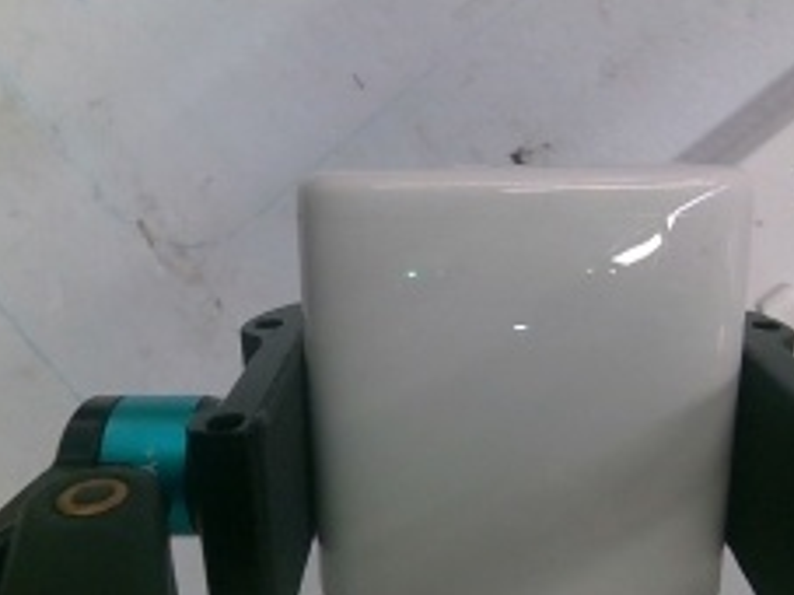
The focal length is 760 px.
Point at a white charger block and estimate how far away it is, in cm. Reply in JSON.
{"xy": [526, 292], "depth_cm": 8.7}
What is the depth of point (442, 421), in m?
0.091
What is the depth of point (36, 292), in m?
0.254
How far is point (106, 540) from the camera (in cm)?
6.5
